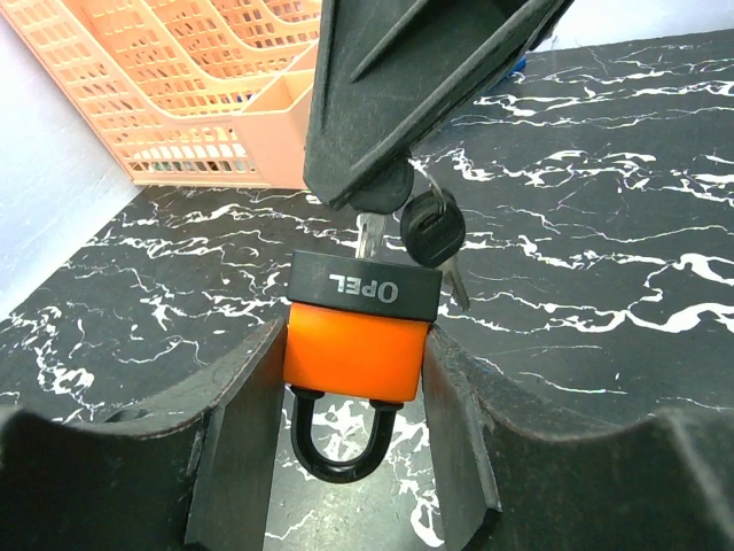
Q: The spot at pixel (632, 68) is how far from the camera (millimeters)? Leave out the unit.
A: 447
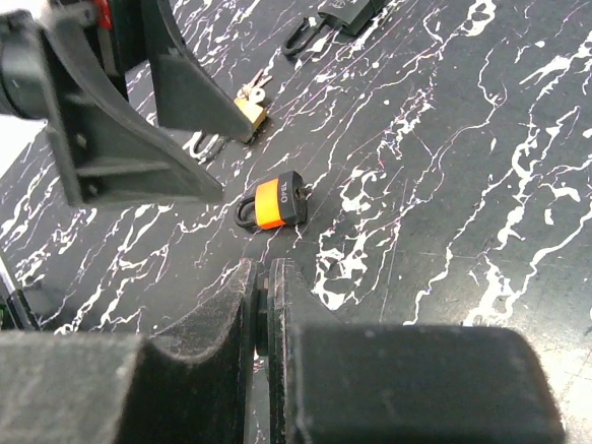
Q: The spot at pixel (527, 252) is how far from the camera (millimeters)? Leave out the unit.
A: 267
